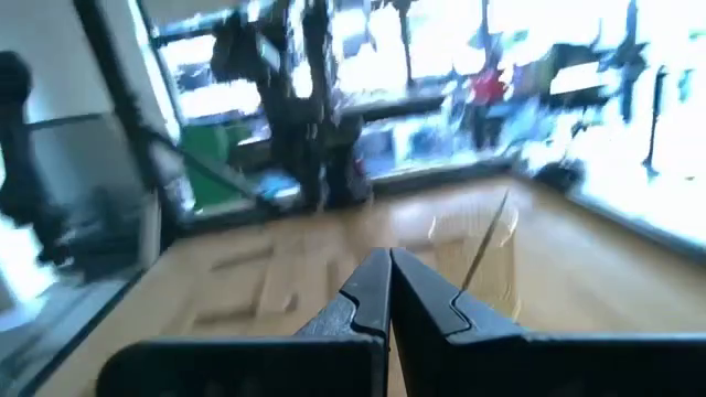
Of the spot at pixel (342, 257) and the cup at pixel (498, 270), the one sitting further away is the spot at pixel (342, 257).
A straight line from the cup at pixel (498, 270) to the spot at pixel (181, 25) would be 238.6 cm long.
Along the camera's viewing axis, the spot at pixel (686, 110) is 265.0 cm out.
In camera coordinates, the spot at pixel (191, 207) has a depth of 78.1 cm.
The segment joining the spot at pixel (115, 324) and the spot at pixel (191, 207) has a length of 34.5 cm.
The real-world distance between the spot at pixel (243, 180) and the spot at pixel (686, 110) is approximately 335.1 cm.
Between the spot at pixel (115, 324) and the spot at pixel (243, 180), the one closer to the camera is the spot at pixel (115, 324).
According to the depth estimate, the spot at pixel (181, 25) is 208.8 cm from the camera.
